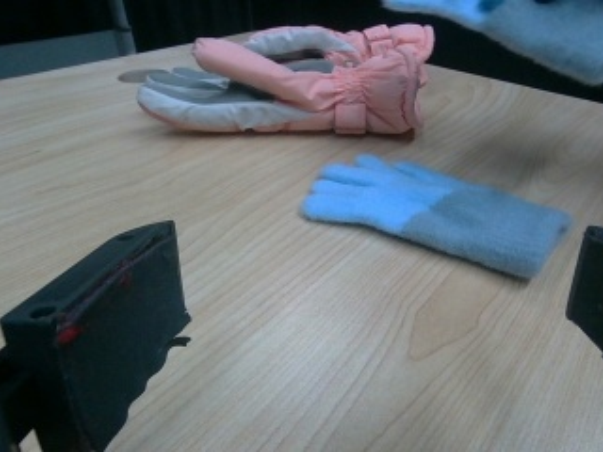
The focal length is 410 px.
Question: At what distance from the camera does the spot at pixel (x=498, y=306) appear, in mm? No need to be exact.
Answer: 168

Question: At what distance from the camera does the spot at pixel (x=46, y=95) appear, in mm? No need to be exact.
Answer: 390

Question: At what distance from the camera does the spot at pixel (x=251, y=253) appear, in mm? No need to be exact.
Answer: 201

